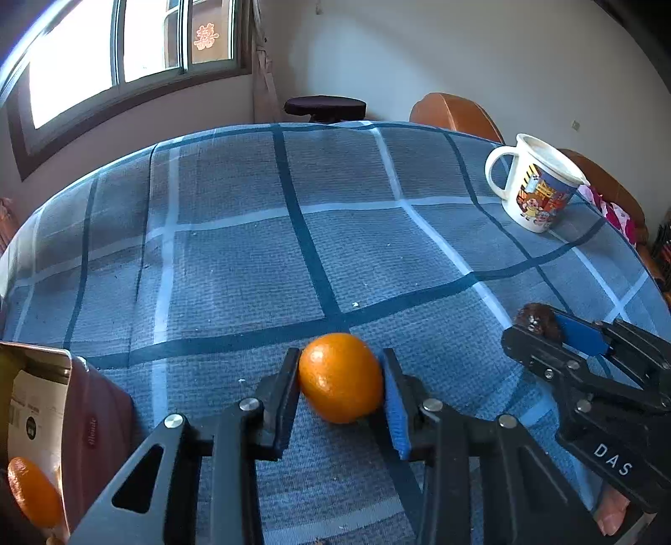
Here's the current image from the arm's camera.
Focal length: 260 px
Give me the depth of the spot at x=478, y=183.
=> About 26.6 cm from the camera.
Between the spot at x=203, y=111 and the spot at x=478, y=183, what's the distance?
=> It comes to 170.6 cm.
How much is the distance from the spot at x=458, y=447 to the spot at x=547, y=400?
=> Just about 10.9 cm.
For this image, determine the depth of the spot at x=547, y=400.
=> That's 10.7 cm.
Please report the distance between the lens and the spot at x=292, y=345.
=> Roughly 13.4 cm from the viewpoint.
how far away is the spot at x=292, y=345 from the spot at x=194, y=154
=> My estimate is 20.0 cm.
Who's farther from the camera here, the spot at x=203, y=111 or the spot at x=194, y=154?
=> I'd go with the spot at x=203, y=111.
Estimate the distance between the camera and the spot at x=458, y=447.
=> 5.6 cm from the camera.
